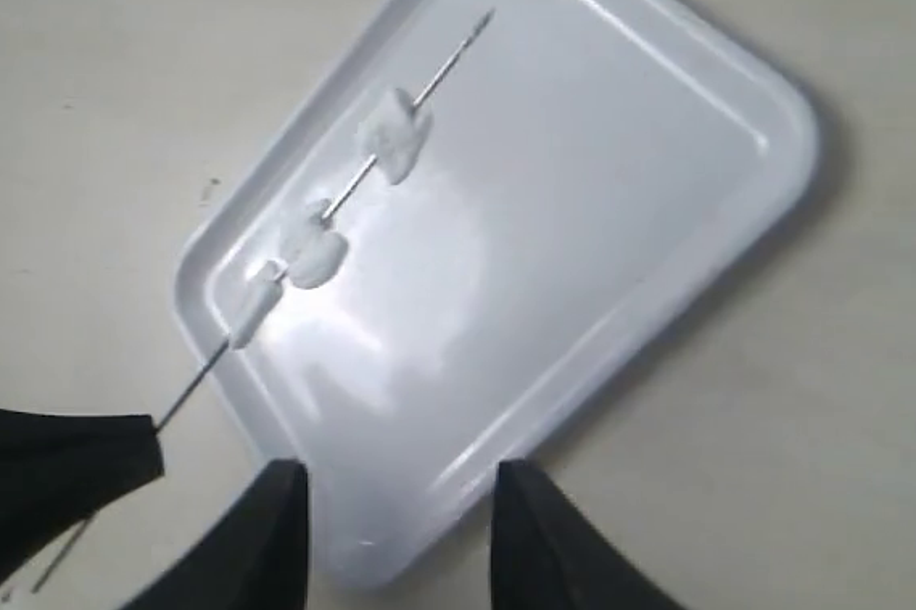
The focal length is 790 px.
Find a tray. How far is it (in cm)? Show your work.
Pixel: (614, 150)
Edge pixels: (242, 425), (685, 8)
Span in the image = √((685 - 242)² + (425 - 8)²) = 608 px
Actual span ≈ 25.2 cm
Distance = focal length × actual span / span in the image = 790 × 25.2 / 608 = 32.7 cm
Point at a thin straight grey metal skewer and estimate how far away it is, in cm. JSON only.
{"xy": [449, 65], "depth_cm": 34.4}
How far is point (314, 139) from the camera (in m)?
0.38
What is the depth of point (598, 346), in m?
0.29
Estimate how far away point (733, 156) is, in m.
0.28
